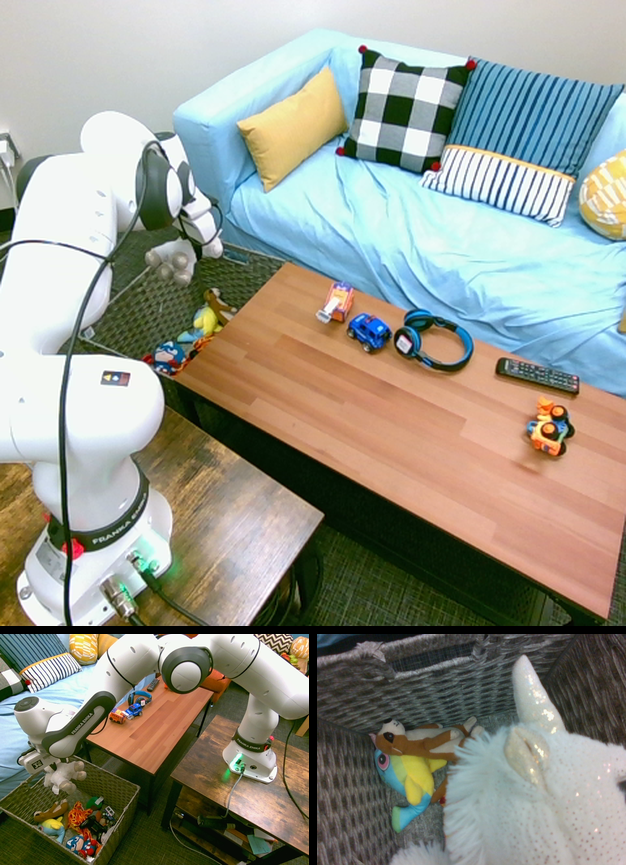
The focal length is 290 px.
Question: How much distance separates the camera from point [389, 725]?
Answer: 15.0 inches

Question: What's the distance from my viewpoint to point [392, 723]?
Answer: 15.1 inches

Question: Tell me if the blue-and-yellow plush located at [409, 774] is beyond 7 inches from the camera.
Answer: yes

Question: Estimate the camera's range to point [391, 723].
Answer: 15.1 inches

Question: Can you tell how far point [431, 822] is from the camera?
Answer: 18.4 inches

